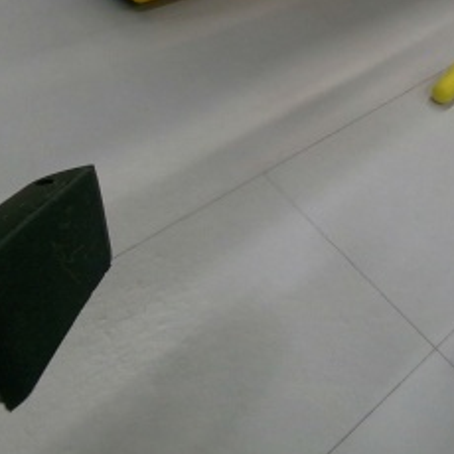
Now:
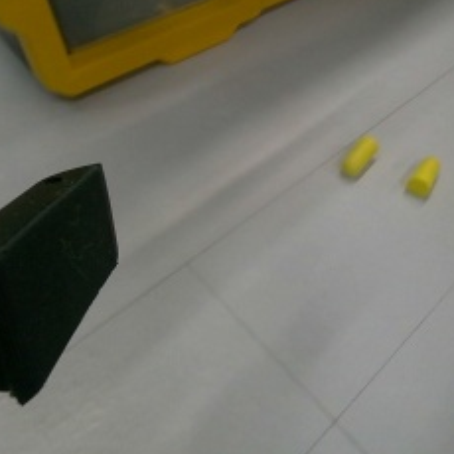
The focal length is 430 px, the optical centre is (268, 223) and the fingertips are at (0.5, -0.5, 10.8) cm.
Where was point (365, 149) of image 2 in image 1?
out of view
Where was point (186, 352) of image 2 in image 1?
[265, 261]
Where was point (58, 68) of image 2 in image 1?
out of view
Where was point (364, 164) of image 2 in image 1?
out of view
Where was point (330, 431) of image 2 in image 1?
[432, 355]
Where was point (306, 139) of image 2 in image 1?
[392, 64]
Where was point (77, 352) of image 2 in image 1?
[143, 251]
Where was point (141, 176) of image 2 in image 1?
[213, 88]
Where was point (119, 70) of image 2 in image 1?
out of view
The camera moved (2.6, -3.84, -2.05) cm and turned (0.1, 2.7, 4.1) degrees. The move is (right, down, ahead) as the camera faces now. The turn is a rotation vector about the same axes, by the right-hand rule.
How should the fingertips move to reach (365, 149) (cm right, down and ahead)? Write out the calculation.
Match in image 1: out of view, so can't triangulate
Depth ≈ 23.4 cm
Right of the camera = (x − centre x) × depth ÷ focal length = (365 − 268) × 23.4 ÷ 430 = 5.3 cm
Down from the camera = (y − centre y) × depth ÷ focal length = (149 − 223) × 23.4 ÷ 430 = -4.0 cm
Offset = (right, down, depth) − fingertips = (5.3, -4.0, 23.4) − (0.5, -0.5, 10.8) = (4.8, -3.5, 12.6) cm
Between the fingers? no
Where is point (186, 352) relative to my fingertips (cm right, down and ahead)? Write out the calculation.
Match in image 1: (265, 261)
Lens distortion: small
Without the rotation = (265, 261) rotated by (-0.1, -2.7, -4.1) degrees = (247, 263)
Disparity in y = 263 − 352 = -89 px
Pixels from centre = 263 − 223 = 40 px
Depth = (focal length × move down − pixels from centre × move ahead) ÷ disparity = (430 × (-3.84) − 40 × (-2.05)) ÷ (-89) = (-1651.2 − (-82)) ÷ (-89) = -1569.2 ÷ (-89) = 17.6 cm
Right of the camera = (x − centre x) × depth ÷ focal length = (186 − 268) × 17.6 ÷ 430 = -3.4 cm
Down from the camera = (y − centre y) × depth ÷ focal length = (352 − 223) × 17.6 ÷ 430 = 5.3 cm
Offset = (right, down, depth) − fingertips = (-3.4, 5.3, 17.6) − (0.5, -0.5, 10.8) = (-3.9, 5.8, 6.8) cm
Between the fingers? no
